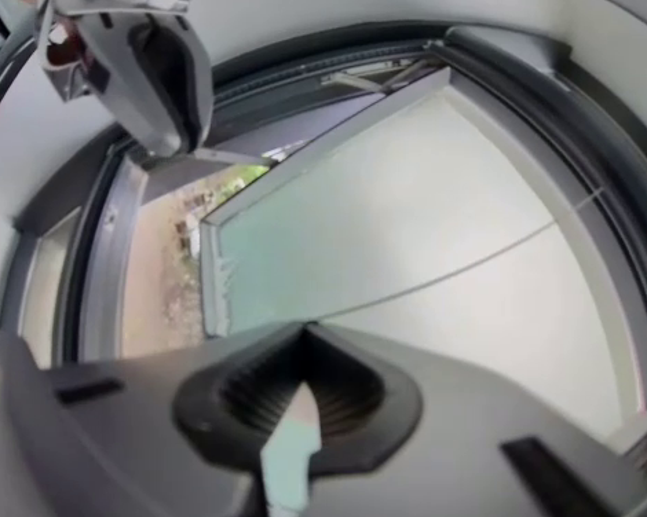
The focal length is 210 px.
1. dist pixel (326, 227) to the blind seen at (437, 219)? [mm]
207 millimetres
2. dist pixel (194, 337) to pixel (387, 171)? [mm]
1691 millimetres
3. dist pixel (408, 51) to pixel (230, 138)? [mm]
424 millimetres
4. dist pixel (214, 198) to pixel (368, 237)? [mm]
2026 millimetres
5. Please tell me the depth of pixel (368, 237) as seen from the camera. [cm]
37.8 centimetres
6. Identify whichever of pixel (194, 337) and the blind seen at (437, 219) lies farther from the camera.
pixel (194, 337)
